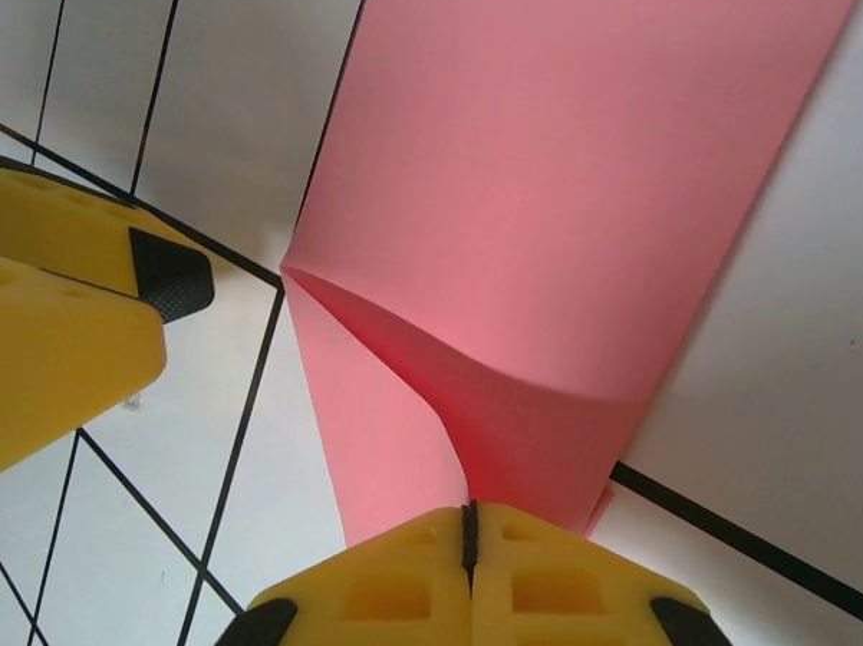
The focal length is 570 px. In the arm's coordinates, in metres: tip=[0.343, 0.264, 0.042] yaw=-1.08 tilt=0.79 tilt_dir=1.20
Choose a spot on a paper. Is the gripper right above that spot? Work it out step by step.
Paper: pixel (547, 158)
Going straight down, the gripper lands at: (547, 508)
Error right in the picture ≈ 0.004 m
Error up in the picture ≈ 0.073 m
Picture right, in the arm's axes = (cos(yaw), sin(yaw)) = (cos(-1.08), sin(-1.08)) = (0.471, -0.882)
Picture up, in the arm's axes = (-sin(yaw), cos(yaw)) = (0.882, 0.471)
Move = error right · picture right + error up · picture up = 0.004 · (0.471, -0.882) + 0.073 · (0.882, 0.471) = (0.066, 0.031) m
New position = tip + move = (0.343, 0.264) + (0.066, 0.031) = (0.409, 0.295) m
Length of the move = √(0.066² + 0.031²) = 0.073 m
Lined up (within 0.02 m)? 0.073 ≥ 0.02, so no
